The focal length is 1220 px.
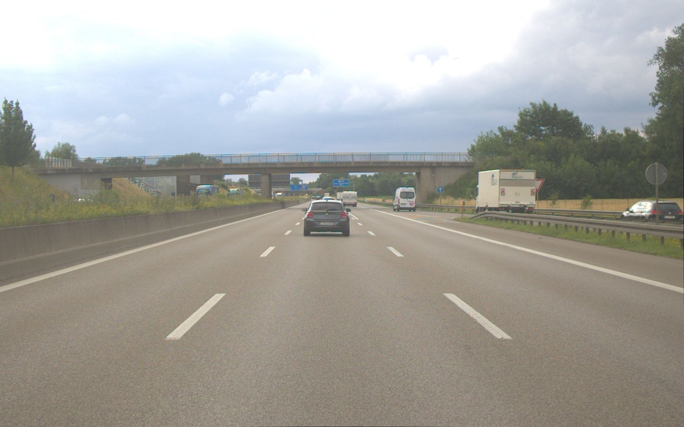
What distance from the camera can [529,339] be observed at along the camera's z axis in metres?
13.2

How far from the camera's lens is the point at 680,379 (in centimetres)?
1039

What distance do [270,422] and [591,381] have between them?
328 centimetres

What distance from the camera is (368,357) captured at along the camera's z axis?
11734 millimetres

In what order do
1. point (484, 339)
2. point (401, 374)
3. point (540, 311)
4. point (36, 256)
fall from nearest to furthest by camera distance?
point (401, 374), point (484, 339), point (540, 311), point (36, 256)

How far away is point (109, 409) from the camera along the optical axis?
8.81 metres

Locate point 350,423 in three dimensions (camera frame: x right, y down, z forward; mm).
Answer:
(74, 1431, 8182)

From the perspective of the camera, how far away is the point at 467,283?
2165cm

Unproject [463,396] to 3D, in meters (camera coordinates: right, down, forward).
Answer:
(0.95, 1.44, 9.41)

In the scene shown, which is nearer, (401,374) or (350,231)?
(401,374)

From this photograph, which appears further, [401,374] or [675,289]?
[675,289]

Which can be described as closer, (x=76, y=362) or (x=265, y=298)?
(x=76, y=362)

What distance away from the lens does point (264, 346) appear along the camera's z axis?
12.7 meters

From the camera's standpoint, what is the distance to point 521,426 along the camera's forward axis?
822 centimetres

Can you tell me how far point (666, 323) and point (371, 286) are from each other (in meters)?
6.88

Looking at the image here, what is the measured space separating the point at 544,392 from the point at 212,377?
280 cm

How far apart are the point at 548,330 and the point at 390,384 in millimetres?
4639

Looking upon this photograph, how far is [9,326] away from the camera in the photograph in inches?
572

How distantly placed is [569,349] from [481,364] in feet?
5.08

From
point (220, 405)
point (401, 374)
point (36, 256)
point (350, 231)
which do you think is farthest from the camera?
point (350, 231)

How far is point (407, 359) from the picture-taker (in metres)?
11.6

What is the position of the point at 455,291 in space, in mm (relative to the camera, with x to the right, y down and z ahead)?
(1889, 1334, 19863)

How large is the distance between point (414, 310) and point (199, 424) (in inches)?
337
